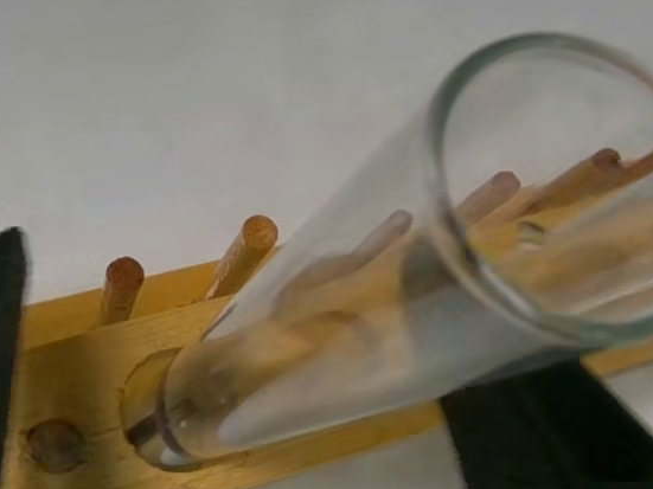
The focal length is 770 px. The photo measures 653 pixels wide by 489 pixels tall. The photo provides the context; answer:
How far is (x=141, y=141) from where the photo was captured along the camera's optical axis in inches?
9.64

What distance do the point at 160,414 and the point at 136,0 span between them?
0.182m

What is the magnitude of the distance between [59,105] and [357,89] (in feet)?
0.339

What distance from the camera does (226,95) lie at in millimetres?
261

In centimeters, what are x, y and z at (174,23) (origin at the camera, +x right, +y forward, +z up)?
(-5.3, 26.5, 7.8)

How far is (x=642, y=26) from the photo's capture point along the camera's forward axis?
328 millimetres

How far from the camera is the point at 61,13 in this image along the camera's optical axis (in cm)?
25.3

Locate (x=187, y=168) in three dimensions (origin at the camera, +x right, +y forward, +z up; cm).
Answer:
(-4.5, 24.6, 2.5)

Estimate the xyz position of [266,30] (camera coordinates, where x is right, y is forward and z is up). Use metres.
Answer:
(-0.022, 0.275, 0.076)

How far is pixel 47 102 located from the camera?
24.0 cm

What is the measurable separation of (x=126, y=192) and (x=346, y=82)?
0.293 ft

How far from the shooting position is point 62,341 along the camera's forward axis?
0.129 metres

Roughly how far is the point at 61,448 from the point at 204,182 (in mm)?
135

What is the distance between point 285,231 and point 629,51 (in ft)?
0.521

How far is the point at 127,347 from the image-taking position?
132 mm

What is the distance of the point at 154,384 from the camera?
0.132 m

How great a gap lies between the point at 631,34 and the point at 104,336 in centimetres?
26.3

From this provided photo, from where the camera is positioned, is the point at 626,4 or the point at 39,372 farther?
the point at 626,4

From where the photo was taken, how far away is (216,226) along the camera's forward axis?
242 millimetres
